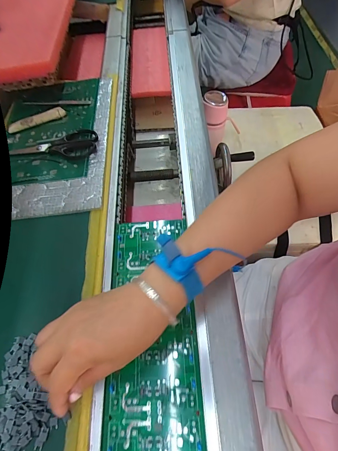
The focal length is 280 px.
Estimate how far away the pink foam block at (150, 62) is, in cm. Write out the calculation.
Edge pixels: (147, 27), (151, 97)
True span across the line of sight ≈ 17.4 cm
Apparent span = √((151 - 147)² + (97 - 27)²) = 70 px
Distance = focal length × true span / apparent span = 280 × 17.4 / 70 = 69.6 cm
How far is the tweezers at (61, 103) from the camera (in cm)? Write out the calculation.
Edge pixels: (22, 103), (91, 102)
True span across the line of sight ≈ 12.3 cm
Apparent span = √((91 - 22)² + (103 - 102)²) = 69 px
Distance = focal length × true span / apparent span = 280 × 12.3 / 69 = 49.9 cm
